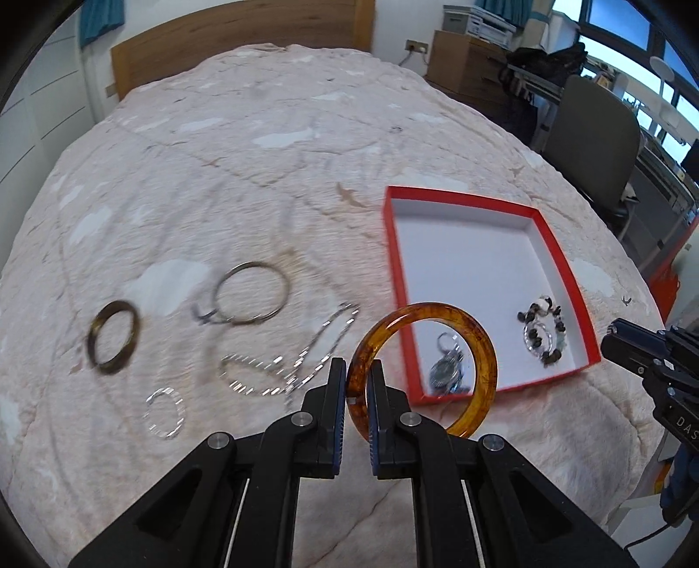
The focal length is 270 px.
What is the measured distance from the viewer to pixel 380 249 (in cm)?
25.7

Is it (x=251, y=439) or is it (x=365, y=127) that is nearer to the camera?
(x=251, y=439)

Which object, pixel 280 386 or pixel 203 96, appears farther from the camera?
pixel 203 96

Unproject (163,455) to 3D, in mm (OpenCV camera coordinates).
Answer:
(-146, 120, 139)

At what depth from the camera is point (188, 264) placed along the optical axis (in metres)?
0.228

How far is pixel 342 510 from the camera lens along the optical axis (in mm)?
137

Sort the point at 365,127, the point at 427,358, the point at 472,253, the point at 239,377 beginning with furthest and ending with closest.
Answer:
the point at 365,127, the point at 472,253, the point at 427,358, the point at 239,377

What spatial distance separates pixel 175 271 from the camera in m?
0.221

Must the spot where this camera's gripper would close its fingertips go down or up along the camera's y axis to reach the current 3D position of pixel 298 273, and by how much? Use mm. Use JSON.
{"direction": "up", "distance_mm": 56}

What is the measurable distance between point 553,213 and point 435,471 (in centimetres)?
46.6

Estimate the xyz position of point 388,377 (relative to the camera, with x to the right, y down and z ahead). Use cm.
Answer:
(2.4, 5.8, 19.0)

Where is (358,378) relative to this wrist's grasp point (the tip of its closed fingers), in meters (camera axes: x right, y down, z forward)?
(0.002, -0.001, -0.022)

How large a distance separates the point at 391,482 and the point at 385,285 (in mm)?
158

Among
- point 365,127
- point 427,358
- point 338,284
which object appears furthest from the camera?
point 365,127

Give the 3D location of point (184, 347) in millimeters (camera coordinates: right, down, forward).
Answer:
(-138, 40, 183)

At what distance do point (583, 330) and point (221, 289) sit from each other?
362 millimetres

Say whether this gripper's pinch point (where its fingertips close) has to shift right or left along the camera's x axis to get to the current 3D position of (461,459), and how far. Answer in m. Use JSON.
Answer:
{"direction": "right", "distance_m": 0.031}

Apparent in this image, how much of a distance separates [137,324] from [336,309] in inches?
7.36

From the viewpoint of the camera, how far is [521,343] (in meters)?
0.221

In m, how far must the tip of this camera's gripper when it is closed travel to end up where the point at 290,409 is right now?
0.074

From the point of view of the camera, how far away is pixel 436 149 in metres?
0.416

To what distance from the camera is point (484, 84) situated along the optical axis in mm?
1115

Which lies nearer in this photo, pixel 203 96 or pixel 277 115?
pixel 277 115

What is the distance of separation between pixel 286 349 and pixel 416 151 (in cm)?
38.4

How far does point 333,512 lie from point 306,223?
259 mm

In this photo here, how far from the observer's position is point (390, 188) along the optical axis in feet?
0.840

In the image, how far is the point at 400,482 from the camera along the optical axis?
0.149 m
